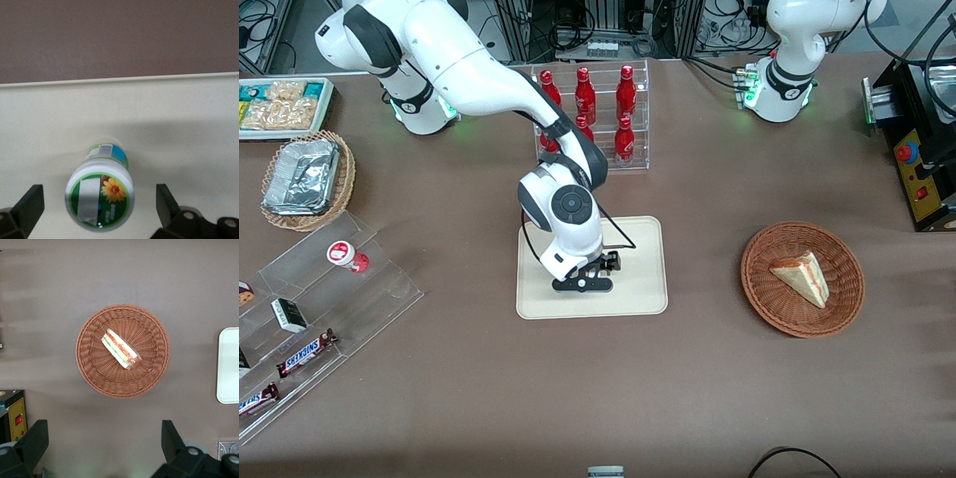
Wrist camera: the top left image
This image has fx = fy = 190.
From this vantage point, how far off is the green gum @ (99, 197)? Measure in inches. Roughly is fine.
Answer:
6in
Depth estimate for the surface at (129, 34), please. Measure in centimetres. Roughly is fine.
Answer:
22cm
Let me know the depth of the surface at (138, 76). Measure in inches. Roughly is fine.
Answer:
8in
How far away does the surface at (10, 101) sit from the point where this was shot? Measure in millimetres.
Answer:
220mm
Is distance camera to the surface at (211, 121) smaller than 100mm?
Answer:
Nope
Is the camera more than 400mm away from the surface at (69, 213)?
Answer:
Nope
